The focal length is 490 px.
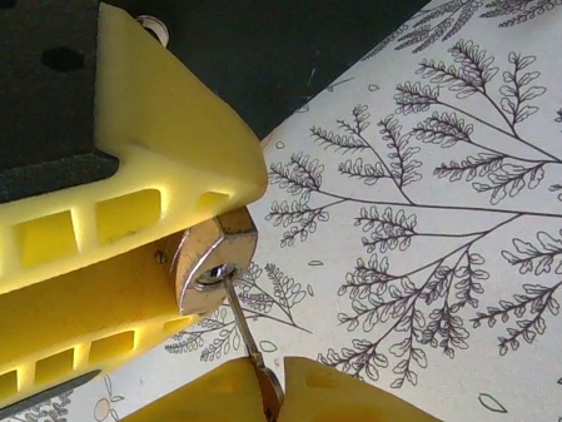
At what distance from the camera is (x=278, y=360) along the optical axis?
5.38 inches

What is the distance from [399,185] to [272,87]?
5.7 centimetres

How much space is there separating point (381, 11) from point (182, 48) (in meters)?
0.064

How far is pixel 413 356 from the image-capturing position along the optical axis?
0.115 meters

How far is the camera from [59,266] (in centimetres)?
7.0

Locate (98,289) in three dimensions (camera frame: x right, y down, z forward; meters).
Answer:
(-0.037, 0.016, 0.098)

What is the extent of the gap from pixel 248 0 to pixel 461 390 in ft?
0.370

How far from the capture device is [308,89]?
0.170m

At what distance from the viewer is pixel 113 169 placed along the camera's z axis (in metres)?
0.062

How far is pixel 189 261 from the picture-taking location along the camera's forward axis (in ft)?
0.311

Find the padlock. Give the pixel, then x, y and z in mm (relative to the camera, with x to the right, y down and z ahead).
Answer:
[213, 262], at (-13, 10, 94)

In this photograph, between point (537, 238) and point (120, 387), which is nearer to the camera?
point (537, 238)

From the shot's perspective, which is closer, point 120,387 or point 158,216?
point 158,216

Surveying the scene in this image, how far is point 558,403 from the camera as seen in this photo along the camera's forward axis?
0.094 m

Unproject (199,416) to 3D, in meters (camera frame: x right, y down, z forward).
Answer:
(-0.012, 0.030, 0.072)

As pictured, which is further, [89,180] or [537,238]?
[537,238]

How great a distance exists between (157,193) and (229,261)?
0.088 ft

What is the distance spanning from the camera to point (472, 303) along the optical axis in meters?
0.111

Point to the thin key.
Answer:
(243,334)
